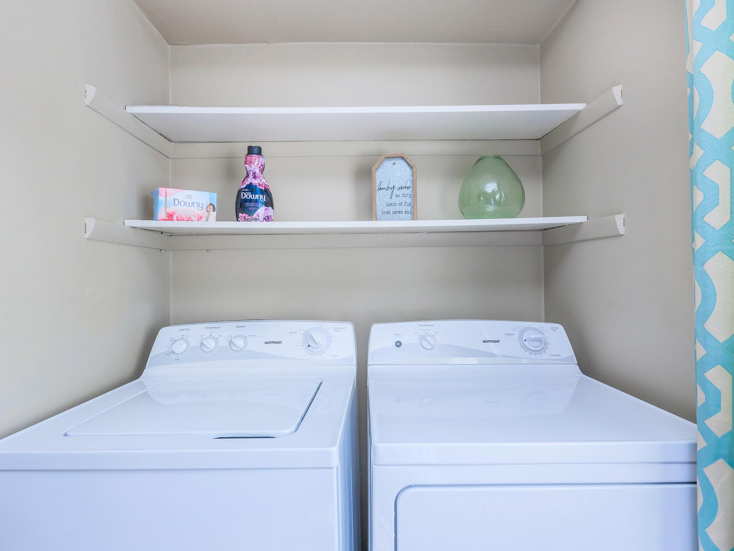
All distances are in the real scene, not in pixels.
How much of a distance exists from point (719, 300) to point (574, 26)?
1101 millimetres

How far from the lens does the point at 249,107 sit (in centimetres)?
162

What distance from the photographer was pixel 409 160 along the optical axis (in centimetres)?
159

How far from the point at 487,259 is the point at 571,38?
79 cm

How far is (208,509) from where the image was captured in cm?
72

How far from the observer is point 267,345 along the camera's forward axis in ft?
4.50

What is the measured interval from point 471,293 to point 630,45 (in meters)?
0.91

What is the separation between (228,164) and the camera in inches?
65.1

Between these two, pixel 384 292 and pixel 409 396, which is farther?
pixel 384 292

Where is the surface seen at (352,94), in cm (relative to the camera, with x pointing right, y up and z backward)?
(-5, 69, -164)

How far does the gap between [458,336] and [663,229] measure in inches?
25.0

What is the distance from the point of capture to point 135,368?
1361mm

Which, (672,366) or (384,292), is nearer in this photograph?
(672,366)

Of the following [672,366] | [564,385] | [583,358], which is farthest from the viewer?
[583,358]

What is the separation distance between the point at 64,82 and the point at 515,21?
4.56 feet

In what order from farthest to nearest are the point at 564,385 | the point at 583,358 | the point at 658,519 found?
the point at 583,358
the point at 564,385
the point at 658,519

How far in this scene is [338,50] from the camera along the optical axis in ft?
5.39

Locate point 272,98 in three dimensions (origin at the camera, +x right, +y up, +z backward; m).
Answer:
(-0.36, 0.67, -1.64)

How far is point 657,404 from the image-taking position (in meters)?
1.05

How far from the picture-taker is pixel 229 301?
1.66 meters

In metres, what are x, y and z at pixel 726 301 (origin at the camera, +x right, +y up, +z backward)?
(0.57, -0.04, -0.68)

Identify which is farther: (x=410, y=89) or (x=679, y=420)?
(x=410, y=89)

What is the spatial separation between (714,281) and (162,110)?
1395 millimetres
